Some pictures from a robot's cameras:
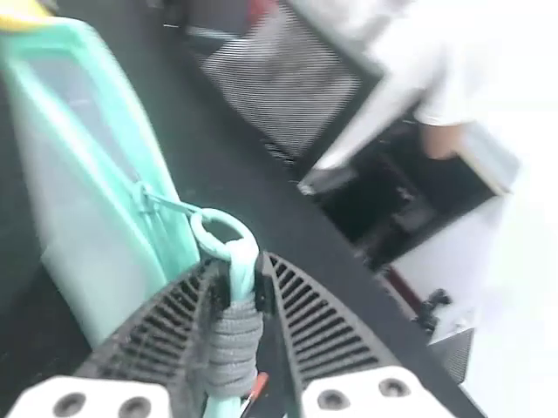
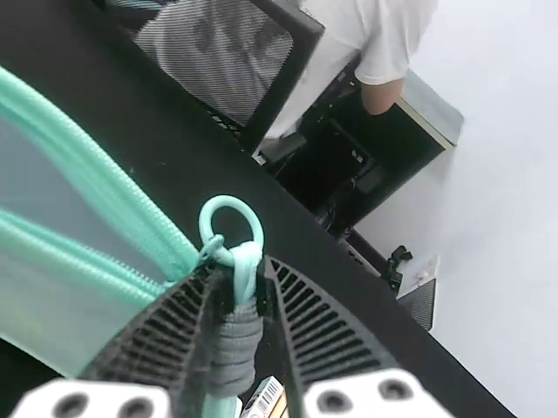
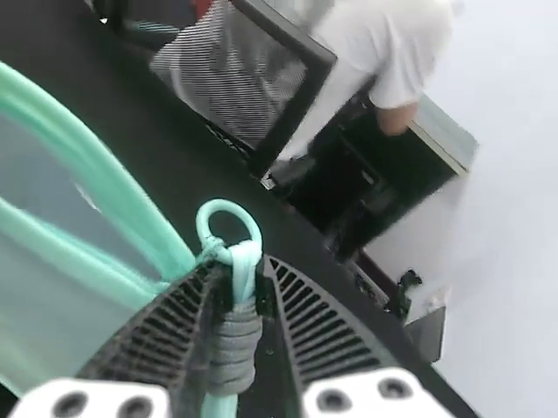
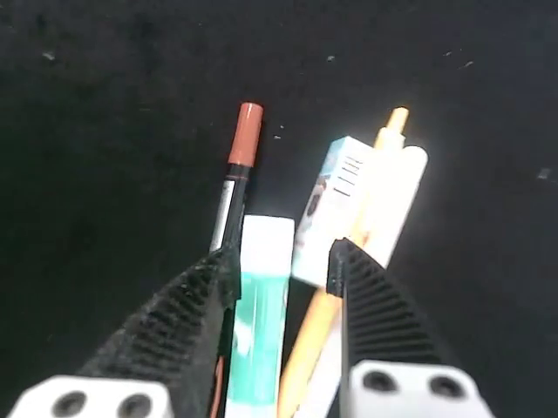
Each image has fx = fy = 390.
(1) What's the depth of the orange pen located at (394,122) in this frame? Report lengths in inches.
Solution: 6.5 inches
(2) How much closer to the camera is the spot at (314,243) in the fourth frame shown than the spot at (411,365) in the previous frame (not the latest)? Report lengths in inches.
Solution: 13.1 inches
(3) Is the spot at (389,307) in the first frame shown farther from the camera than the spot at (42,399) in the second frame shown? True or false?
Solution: true
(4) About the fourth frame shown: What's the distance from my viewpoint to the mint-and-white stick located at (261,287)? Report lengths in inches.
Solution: 5.7 inches
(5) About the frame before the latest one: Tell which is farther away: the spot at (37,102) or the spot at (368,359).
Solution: the spot at (37,102)
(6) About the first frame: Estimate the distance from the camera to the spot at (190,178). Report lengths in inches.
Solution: 18.2 inches
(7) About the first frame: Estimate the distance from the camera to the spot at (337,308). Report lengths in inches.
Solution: 3.7 inches
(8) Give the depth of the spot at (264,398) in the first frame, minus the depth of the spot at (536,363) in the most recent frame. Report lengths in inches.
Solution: 6.2 inches
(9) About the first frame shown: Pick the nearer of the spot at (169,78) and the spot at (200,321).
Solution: the spot at (200,321)
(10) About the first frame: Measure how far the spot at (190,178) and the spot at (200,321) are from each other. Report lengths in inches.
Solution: 15.0 inches
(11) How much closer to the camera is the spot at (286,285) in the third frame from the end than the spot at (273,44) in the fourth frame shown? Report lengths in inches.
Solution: 2.3 inches
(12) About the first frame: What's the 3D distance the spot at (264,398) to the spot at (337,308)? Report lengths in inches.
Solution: 11.3 inches
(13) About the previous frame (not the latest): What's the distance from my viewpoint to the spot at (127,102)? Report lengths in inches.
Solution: 20.1 inches
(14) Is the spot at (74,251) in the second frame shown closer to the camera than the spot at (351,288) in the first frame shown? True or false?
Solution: true
